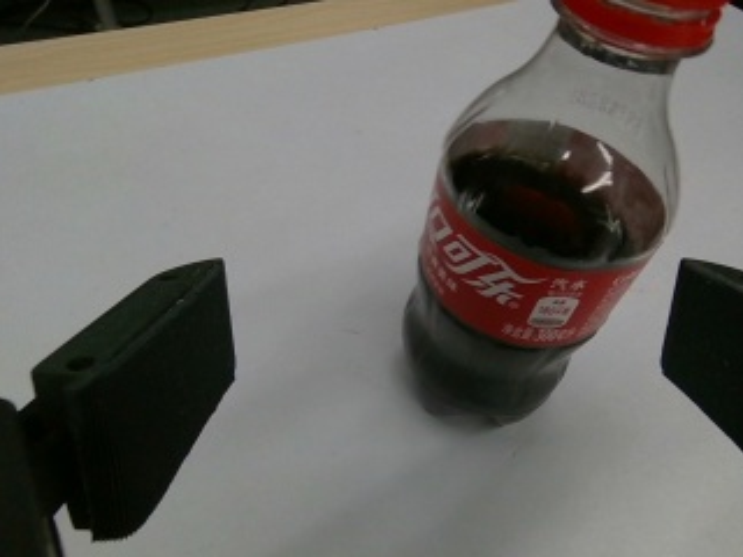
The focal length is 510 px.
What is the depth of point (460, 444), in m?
0.189
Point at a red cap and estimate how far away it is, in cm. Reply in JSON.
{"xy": [660, 24], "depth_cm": 10.4}
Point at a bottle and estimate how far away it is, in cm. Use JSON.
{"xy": [553, 203], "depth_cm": 12.5}
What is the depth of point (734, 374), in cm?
8.3
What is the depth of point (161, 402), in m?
0.074
